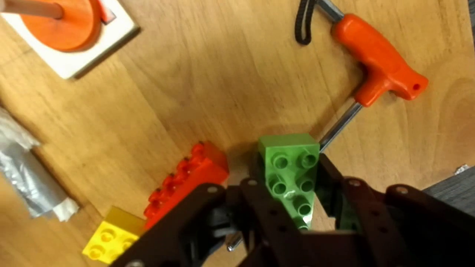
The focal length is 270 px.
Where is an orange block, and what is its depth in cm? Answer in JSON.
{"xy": [192, 174], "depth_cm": 16.0}
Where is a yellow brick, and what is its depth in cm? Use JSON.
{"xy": [112, 236], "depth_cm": 18.6}
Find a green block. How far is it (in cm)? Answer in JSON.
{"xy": [291, 167], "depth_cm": 15.6}
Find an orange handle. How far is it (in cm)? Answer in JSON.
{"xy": [378, 59], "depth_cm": 16.8}
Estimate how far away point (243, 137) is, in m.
0.193
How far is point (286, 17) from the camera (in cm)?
16.9
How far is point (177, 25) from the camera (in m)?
0.164
